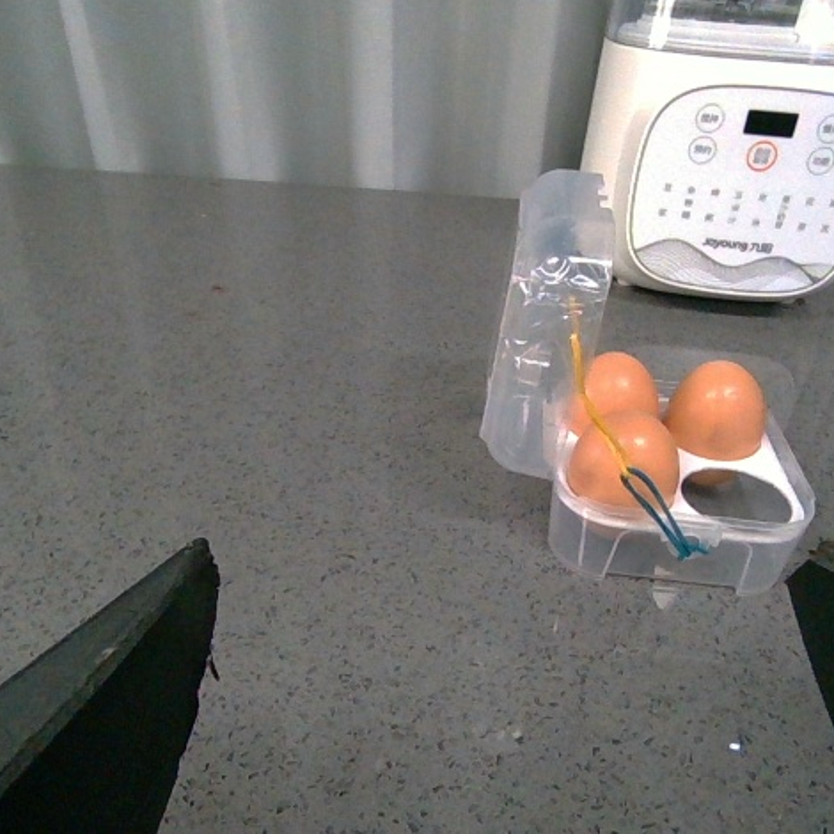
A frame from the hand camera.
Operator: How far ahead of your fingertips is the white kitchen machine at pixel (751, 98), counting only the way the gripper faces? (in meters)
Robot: approximately 0.406 m
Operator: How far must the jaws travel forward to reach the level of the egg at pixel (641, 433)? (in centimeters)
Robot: approximately 15.7 cm
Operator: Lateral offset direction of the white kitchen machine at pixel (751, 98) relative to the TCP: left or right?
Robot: right
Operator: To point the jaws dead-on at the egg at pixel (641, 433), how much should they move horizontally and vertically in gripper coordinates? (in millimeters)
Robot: 69 mm to the right; 73 mm down
